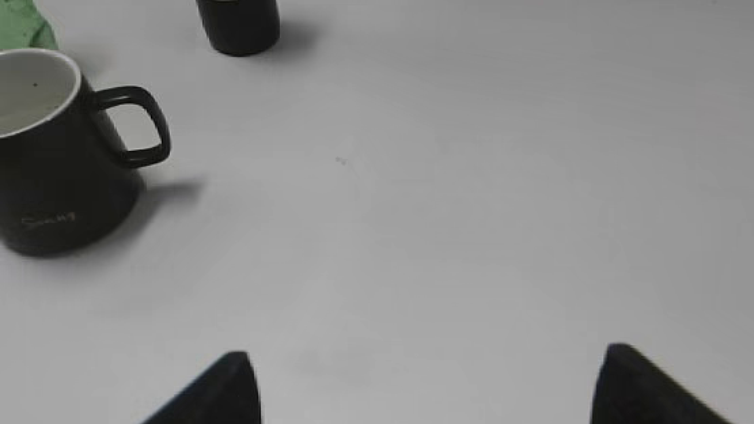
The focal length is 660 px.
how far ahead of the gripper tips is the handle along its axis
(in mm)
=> 285
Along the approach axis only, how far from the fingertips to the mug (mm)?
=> 256
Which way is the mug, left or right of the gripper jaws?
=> left
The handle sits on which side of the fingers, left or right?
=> left
